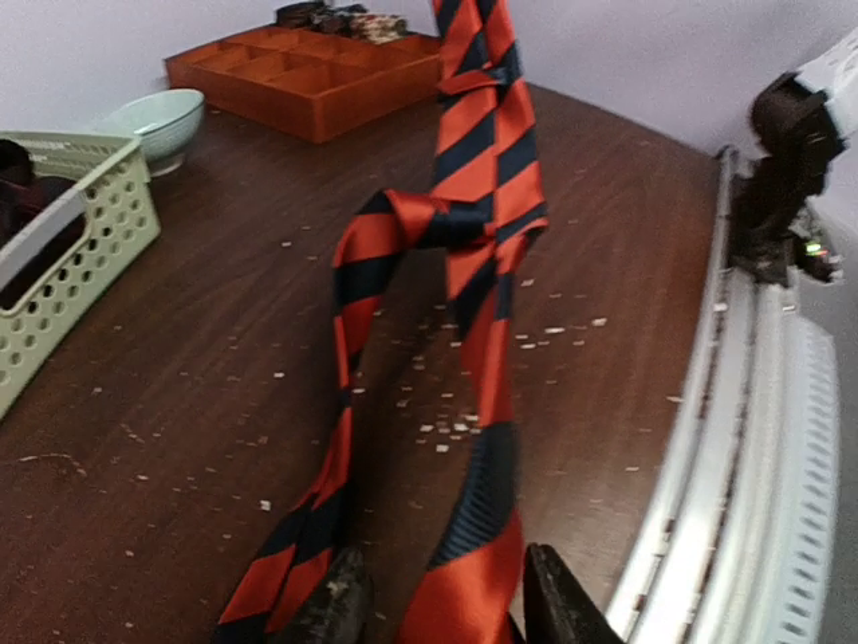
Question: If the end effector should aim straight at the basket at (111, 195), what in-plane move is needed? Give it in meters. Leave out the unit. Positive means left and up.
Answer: 0.223, 0.072

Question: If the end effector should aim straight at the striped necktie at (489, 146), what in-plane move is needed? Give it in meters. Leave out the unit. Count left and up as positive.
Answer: -0.020, 0.083

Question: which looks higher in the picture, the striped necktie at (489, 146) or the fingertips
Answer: the striped necktie at (489, 146)

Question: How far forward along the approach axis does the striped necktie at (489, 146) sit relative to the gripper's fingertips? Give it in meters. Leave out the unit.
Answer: 0.169

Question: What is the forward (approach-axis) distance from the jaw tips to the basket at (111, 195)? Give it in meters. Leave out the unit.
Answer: 0.186

